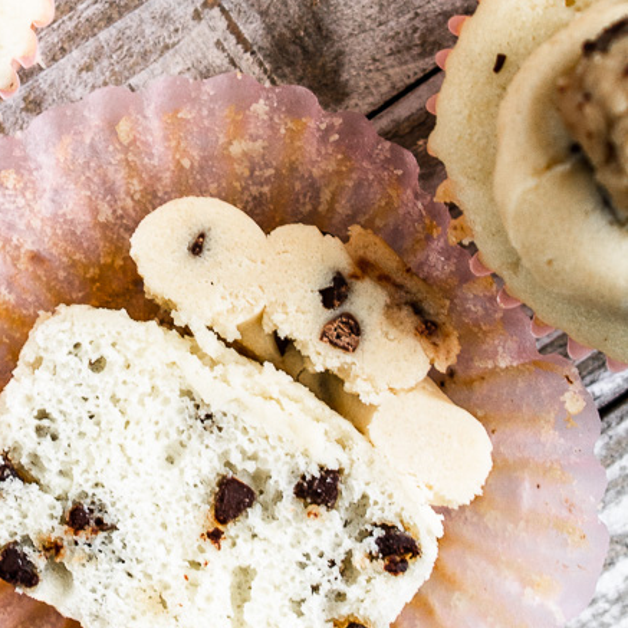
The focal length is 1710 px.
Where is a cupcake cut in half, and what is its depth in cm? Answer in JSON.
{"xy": [230, 462], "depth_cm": 23.2}
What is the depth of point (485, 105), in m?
0.223
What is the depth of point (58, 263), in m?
0.245
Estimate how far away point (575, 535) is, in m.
0.236
